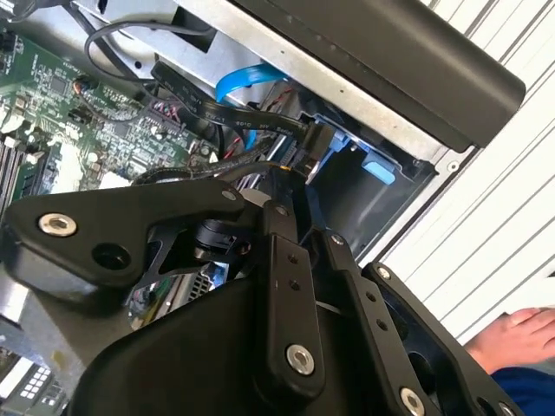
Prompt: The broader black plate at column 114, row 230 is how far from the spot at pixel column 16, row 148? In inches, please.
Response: 11.6 inches.

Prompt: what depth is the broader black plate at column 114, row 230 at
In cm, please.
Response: 7.6 centimeters.

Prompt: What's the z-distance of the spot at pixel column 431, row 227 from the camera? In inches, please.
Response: 14.2 inches.

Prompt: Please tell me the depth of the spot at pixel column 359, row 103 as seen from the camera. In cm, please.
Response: 14.1 centimeters.

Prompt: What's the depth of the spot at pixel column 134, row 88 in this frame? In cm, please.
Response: 28.9 centimeters.

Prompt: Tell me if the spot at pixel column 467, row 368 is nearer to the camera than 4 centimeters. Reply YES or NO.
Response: NO.

